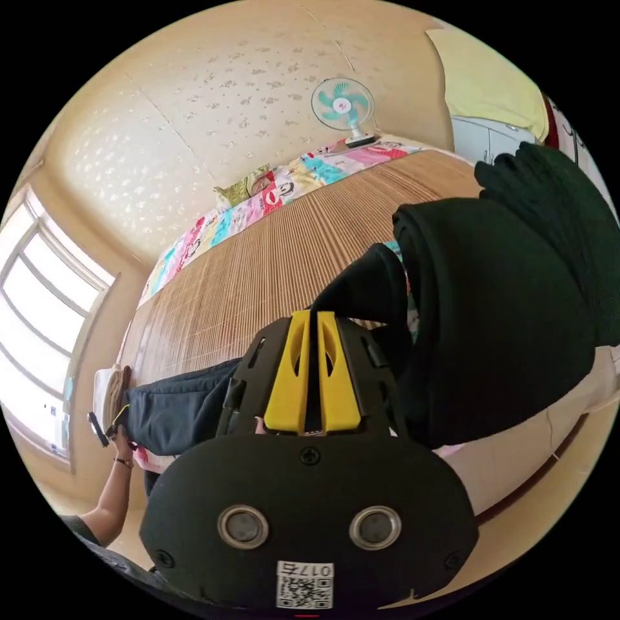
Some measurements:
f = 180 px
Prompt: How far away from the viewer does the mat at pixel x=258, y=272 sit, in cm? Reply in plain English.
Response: It's 48.5 centimeters away.

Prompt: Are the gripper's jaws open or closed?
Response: Nearly closed, with a narrow gap

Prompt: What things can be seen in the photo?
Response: Fan, bed, brown mat, dark clothing, window, cabinet, yellow cloth, gripper, a person's arm

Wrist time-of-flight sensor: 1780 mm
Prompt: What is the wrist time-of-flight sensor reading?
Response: 1780 mm

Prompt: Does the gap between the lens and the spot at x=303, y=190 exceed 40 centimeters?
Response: Yes.

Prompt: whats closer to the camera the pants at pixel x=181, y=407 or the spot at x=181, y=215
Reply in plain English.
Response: That would be the pants at pixel x=181, y=407.

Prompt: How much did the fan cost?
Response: I can't tell the fan's price from a photo.

